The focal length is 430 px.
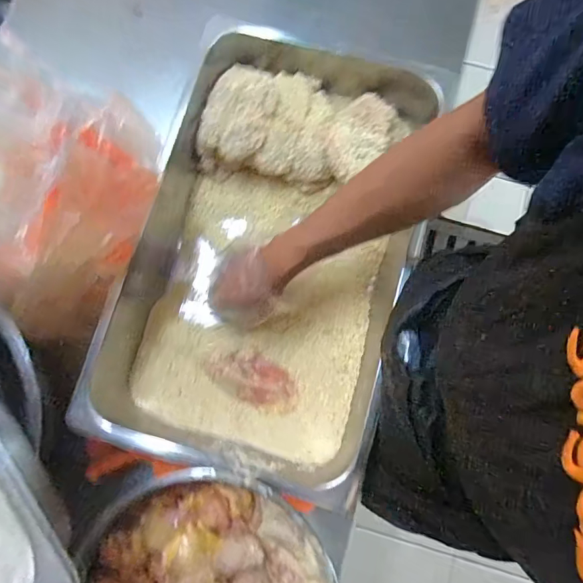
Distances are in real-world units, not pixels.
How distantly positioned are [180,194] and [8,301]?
24.9cm

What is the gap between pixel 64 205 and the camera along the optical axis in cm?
39.5

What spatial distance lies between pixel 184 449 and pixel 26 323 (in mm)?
217

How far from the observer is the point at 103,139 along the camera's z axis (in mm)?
450

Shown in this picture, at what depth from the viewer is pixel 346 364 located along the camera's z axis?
54.9 cm

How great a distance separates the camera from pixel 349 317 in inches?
22.74

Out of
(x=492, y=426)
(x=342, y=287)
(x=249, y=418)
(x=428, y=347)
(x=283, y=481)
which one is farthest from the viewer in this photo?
(x=342, y=287)

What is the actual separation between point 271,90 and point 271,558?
21.68 inches

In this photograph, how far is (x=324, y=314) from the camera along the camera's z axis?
580 millimetres

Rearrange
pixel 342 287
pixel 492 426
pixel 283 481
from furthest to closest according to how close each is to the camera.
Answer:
pixel 342 287 → pixel 283 481 → pixel 492 426

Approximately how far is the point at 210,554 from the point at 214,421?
143 mm

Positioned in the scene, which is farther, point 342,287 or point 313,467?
point 342,287

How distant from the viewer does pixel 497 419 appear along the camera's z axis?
0.336 m

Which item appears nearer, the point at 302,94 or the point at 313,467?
the point at 313,467

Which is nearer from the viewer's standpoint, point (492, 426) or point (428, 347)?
point (492, 426)

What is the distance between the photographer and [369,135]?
55.8 cm

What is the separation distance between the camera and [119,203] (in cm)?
45.5

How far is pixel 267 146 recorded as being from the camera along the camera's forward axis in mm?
551

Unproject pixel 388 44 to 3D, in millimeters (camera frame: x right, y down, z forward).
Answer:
(181, -460, 807)

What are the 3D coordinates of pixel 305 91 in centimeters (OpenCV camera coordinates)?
(1.9, -26.0, 56.7)

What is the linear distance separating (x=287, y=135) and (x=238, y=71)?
0.108m

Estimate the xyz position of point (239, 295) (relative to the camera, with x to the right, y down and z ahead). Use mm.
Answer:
(-62, 4, 514)

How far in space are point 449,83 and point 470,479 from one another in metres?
0.466
